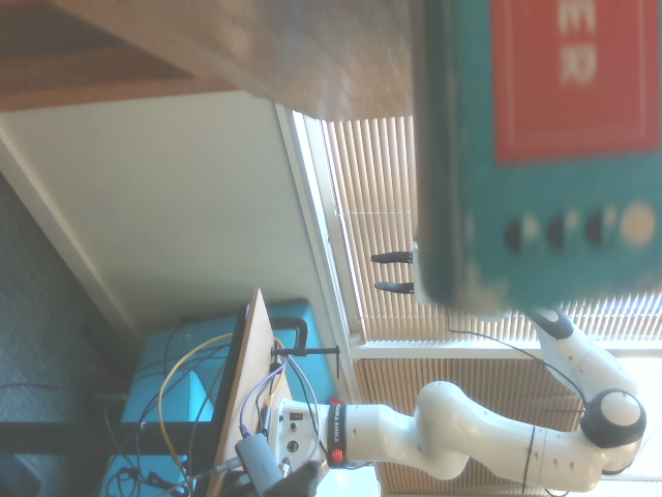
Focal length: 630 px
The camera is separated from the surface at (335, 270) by 6.9 feet.
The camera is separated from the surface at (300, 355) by 4.5 feet.
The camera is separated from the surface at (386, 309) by 7.2 feet.
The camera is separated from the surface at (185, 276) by 7.1 feet.
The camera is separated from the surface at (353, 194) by 6.1 feet.
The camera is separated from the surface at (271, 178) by 6.1 feet.
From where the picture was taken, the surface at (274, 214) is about 6.4 feet away.
